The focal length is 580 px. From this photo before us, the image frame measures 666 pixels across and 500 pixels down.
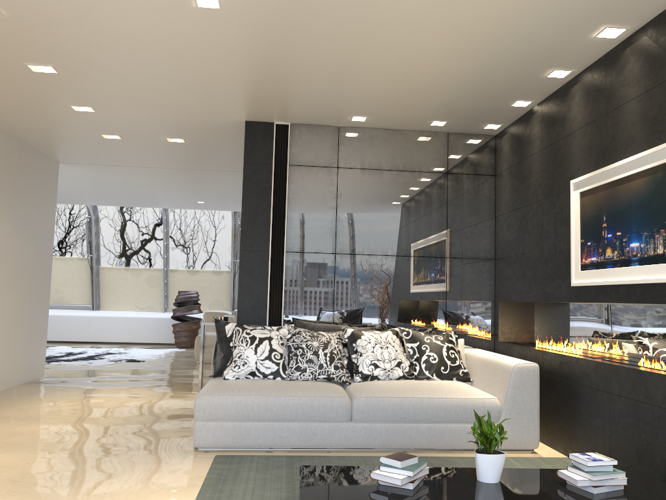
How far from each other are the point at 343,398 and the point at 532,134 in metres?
2.87

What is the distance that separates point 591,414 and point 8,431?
176 inches

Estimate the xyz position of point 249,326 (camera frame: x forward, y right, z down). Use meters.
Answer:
(5.05, -0.73, 0.67)

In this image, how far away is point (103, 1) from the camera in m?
3.52

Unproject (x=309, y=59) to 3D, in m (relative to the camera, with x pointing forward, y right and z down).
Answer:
(4.29, -0.18, -1.41)

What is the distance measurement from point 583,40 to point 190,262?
1083 centimetres

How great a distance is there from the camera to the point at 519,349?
528cm

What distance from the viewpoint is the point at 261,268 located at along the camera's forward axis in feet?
18.7

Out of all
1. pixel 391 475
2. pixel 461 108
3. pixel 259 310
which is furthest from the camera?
pixel 259 310

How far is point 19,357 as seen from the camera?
694 centimetres

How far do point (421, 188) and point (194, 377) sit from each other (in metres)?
4.23

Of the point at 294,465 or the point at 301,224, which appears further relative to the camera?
the point at 301,224

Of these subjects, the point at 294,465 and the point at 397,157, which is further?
the point at 397,157

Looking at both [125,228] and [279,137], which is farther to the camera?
[125,228]

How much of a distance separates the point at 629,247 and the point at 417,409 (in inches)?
73.4

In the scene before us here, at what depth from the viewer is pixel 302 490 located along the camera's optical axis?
2836 mm

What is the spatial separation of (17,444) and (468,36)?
433cm

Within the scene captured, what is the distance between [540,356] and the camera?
15.9ft

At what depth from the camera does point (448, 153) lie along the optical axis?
599 cm

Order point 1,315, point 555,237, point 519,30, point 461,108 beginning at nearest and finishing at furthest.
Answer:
point 519,30 < point 555,237 < point 461,108 < point 1,315

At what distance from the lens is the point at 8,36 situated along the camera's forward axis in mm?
4037

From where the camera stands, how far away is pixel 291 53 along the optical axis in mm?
4179

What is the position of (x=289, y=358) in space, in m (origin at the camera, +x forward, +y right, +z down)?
(5.10, -0.38, 0.96)
